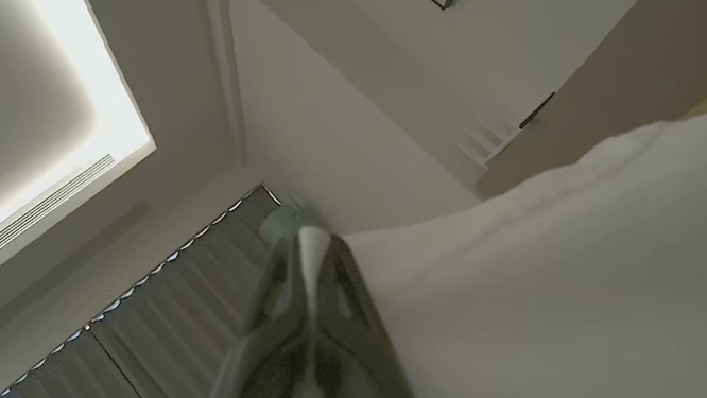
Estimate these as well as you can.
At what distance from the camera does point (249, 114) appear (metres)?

3.015 metres

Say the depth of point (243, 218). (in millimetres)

3681 millimetres

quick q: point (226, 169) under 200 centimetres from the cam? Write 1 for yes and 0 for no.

0

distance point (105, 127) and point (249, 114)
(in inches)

31.6 inches

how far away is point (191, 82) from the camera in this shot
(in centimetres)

274.9 centimetres

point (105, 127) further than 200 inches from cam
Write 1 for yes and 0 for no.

0

